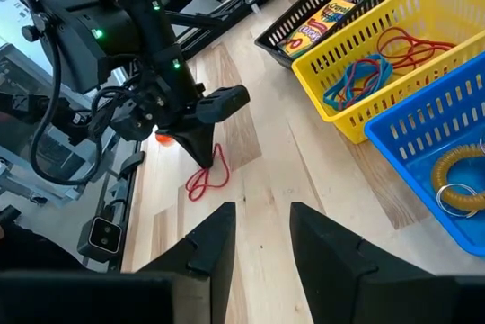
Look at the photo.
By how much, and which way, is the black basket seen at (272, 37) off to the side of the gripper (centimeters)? Right by 3.9 cm.
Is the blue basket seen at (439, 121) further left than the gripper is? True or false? False.
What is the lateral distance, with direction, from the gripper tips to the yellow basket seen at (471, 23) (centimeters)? Right by 19.0 cm.
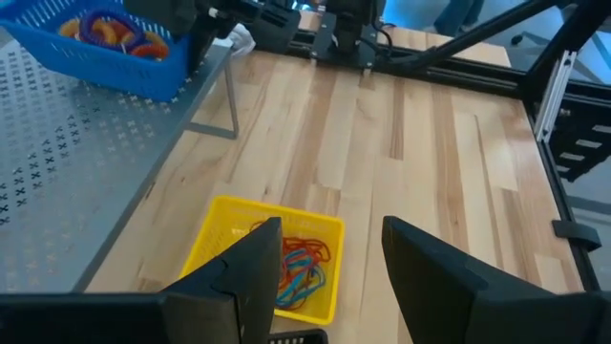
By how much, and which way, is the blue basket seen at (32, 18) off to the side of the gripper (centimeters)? Left by 25.4 cm.
